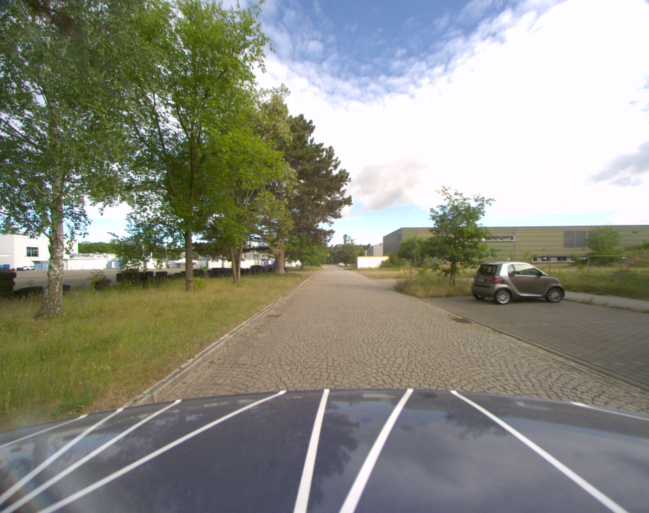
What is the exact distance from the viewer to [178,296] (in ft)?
32.5

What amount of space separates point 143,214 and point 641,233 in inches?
4042

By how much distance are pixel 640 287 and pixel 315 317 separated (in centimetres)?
1301

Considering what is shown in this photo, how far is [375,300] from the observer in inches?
432

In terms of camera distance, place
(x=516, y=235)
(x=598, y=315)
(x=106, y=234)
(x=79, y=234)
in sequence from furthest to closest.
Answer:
(x=516, y=235)
(x=106, y=234)
(x=79, y=234)
(x=598, y=315)

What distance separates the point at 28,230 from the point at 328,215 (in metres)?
23.0

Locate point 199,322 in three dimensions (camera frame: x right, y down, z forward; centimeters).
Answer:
(-304, 160, 597)

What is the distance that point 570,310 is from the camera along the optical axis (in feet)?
26.5

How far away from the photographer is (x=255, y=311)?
25.7 feet

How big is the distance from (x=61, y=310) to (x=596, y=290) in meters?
18.5

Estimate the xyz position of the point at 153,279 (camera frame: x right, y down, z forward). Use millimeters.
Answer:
(-9846, 1330, 14318)

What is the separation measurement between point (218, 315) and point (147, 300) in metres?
4.45

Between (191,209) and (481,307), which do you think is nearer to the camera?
(481,307)

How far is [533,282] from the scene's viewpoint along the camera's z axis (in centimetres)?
877

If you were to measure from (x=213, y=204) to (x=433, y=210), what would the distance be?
10.7 meters

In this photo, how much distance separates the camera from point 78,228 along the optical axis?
8.12 meters

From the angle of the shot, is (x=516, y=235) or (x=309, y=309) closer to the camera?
(x=309, y=309)

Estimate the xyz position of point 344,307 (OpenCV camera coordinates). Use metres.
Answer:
(0.75, 1.93, 9.29)

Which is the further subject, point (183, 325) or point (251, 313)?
point (251, 313)

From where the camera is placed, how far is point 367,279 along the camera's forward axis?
23.8 meters

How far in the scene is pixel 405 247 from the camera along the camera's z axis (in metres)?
50.7

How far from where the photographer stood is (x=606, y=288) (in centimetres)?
1011

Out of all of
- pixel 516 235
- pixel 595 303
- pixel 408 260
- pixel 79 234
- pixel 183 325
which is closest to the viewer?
pixel 183 325
